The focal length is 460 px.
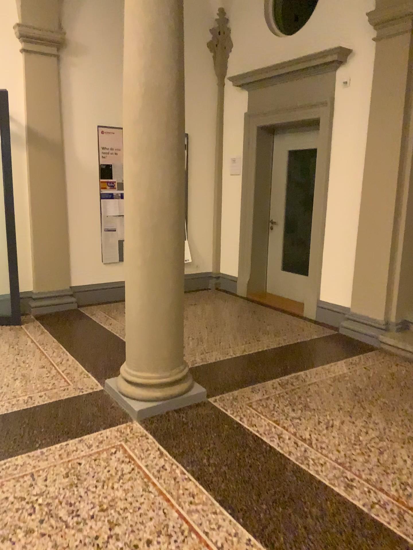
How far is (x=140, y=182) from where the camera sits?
109 inches

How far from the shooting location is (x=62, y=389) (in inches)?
126

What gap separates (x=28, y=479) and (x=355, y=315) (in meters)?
3.34

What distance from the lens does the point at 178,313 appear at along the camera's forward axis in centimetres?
312

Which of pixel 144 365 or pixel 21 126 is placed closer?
pixel 144 365

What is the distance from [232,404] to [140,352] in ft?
2.32

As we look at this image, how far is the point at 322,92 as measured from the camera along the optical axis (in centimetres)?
476

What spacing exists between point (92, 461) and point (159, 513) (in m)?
0.52

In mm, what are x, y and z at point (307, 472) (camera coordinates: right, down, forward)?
(521, 1042, 2338)

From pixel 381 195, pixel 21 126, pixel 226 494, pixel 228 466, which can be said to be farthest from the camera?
pixel 21 126

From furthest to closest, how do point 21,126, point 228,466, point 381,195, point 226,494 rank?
point 21,126, point 381,195, point 228,466, point 226,494

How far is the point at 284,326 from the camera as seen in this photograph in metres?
4.75

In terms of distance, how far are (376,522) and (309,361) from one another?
1862 mm

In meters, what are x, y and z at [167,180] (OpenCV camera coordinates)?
(-0.23, -0.55, 2.83)

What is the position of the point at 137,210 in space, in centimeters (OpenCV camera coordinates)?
(-42, -36, 281)

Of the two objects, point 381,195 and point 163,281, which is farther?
point 381,195

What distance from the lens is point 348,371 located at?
3609 mm

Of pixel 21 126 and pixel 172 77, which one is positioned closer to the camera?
pixel 172 77

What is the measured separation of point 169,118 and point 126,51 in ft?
1.43

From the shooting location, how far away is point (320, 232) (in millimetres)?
4867

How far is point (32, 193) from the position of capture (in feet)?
15.9

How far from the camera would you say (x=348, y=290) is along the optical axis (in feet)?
15.3

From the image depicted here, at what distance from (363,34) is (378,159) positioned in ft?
3.88
